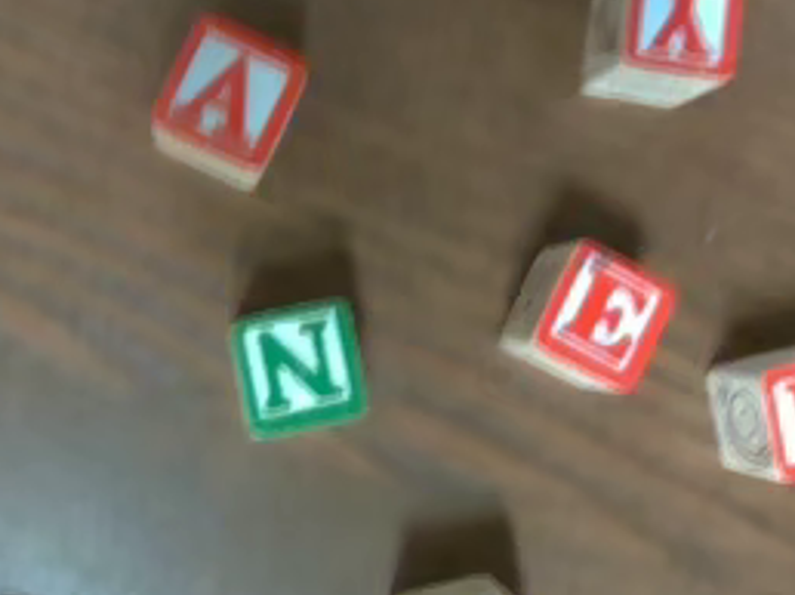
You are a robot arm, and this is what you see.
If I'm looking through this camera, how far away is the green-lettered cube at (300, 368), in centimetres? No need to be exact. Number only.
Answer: 25
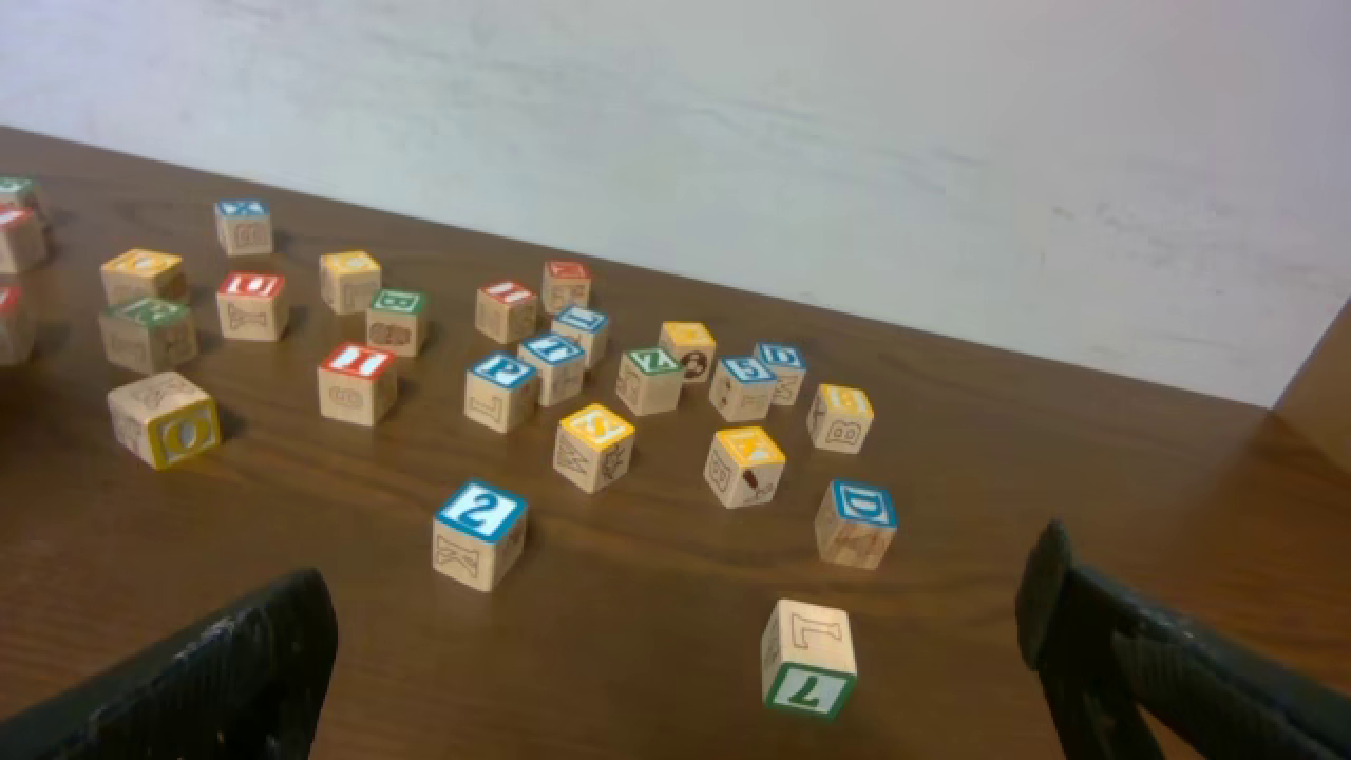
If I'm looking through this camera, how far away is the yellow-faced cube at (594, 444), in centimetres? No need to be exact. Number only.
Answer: 34
